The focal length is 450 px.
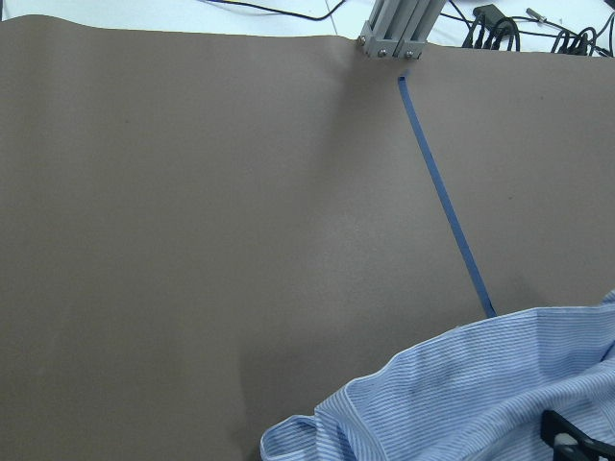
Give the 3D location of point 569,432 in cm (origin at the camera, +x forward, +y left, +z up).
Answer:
(28.9, -17.0, -13.0)

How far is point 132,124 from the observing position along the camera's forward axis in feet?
1.251

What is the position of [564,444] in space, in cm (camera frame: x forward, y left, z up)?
(28.5, -16.5, -13.6)

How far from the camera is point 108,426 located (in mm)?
272

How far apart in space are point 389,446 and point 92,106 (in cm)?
35.4

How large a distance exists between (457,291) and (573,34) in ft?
2.202

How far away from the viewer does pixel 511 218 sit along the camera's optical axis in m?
0.427

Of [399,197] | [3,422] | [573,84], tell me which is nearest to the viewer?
[3,422]

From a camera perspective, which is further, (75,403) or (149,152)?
(149,152)

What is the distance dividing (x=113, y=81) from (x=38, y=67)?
62mm

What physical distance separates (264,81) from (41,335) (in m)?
0.294

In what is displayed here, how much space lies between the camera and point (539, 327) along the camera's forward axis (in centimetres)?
34.6

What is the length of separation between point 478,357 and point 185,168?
10.76 inches

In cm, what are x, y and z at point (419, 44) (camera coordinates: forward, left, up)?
(48.6, -12.1, 20.5)

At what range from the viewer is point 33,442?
10.22 inches

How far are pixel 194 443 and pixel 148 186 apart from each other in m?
0.194

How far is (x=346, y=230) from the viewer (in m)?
0.378

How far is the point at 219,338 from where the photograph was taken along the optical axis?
0.312 m

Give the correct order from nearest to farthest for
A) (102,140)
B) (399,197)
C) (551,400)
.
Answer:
(551,400) < (102,140) < (399,197)

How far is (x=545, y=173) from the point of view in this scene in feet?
1.538

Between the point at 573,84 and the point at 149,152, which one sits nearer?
the point at 149,152

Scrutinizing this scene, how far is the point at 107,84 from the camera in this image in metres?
0.395

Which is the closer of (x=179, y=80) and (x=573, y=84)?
(x=179, y=80)
